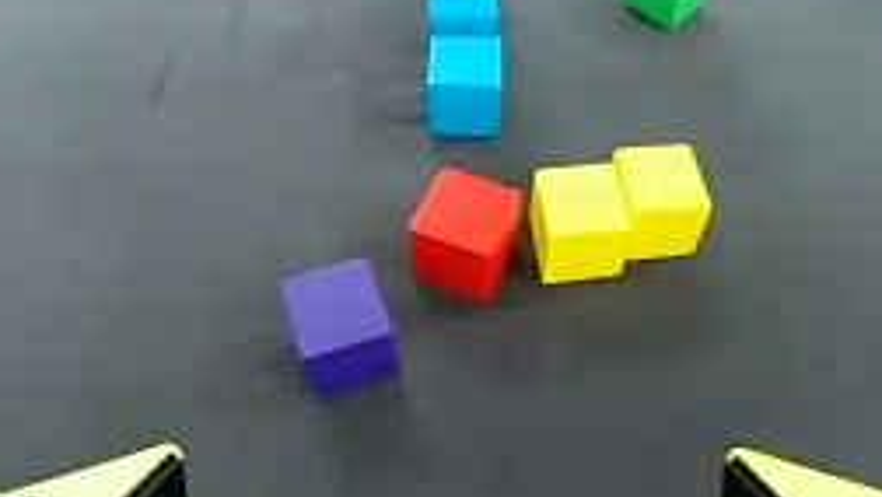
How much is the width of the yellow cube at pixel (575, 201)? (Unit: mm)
My estimate is 33 millimetres.

